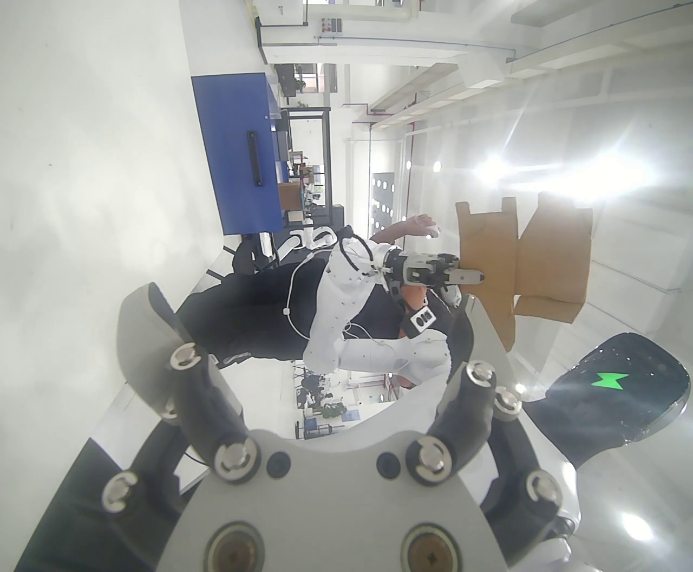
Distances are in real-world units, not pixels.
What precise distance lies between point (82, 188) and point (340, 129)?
812.5 cm

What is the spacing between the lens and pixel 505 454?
7.1 cm

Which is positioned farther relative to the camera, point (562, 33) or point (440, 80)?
point (440, 80)

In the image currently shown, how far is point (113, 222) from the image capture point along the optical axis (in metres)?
0.286

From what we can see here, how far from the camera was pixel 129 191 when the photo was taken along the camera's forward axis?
0.319 meters

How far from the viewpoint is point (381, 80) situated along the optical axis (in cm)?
656.3

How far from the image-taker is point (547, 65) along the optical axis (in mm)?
3693

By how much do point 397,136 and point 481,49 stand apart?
118.33 inches

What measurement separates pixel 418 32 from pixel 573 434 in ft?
21.583

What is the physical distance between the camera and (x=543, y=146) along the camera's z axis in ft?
13.560

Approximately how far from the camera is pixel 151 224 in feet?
1.194

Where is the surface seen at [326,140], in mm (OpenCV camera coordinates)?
(-72, -1042, 1835)

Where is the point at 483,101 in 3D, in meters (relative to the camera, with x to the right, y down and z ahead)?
(3.096, -3.874, 5.221)

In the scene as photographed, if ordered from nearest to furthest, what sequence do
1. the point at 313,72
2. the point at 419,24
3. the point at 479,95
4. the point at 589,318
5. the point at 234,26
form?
the point at 234,26, the point at 589,318, the point at 419,24, the point at 479,95, the point at 313,72

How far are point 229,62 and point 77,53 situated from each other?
160.99 inches

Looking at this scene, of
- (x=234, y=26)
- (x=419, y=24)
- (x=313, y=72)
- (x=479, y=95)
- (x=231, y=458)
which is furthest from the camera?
(x=313, y=72)

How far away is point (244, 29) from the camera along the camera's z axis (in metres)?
3.885

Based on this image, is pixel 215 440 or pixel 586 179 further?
pixel 586 179

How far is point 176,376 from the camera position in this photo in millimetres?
71

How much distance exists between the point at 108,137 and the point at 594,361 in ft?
2.746

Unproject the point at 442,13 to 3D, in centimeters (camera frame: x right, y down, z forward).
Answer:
(204.8, -527.1, 459.6)

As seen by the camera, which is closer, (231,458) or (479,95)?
(231,458)

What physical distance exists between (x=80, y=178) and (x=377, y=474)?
35.7 cm
